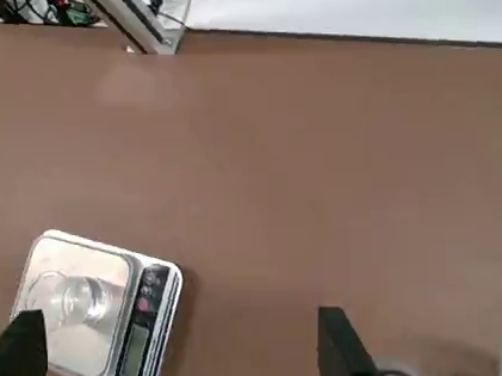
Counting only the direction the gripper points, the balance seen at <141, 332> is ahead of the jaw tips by 13 in.
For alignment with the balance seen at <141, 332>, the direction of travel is left.
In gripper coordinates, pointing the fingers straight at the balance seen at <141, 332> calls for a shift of 3 in to the left and 7 in down.
